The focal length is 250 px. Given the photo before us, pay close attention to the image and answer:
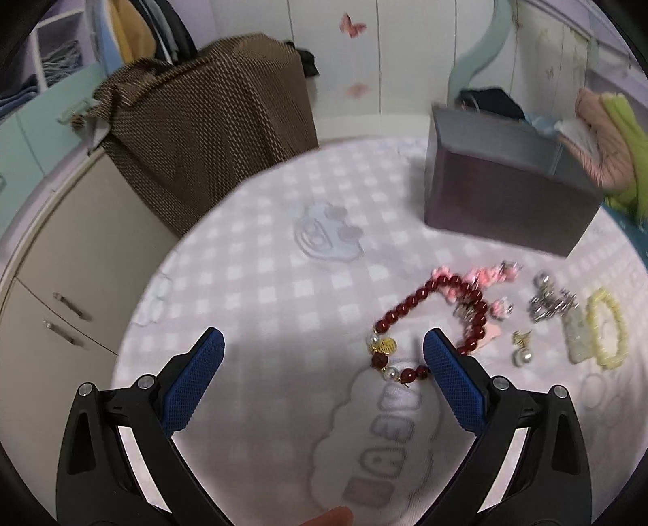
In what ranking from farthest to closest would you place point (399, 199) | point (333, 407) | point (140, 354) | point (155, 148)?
point (155, 148) → point (399, 199) → point (140, 354) → point (333, 407)

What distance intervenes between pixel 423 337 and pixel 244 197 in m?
0.19

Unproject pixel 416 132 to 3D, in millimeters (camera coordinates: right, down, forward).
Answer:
(408, -567, 942)

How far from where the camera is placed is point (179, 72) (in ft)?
1.18

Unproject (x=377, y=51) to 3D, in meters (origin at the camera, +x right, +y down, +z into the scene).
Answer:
(0.252, -0.991, 0.851)

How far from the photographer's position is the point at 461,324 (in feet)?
0.41

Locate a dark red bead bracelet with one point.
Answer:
(429,323)

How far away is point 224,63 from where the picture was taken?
35.4 cm

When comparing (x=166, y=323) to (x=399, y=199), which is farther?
(x=399, y=199)

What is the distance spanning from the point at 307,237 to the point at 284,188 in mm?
70

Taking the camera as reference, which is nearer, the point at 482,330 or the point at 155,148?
the point at 482,330

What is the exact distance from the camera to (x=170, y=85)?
0.37 metres

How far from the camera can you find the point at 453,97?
3.153 feet

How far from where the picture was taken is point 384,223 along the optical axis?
0.18 meters

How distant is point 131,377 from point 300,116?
0.80 metres

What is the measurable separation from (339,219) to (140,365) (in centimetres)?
18.8

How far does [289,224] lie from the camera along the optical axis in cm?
19.3

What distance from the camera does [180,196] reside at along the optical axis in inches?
25.41
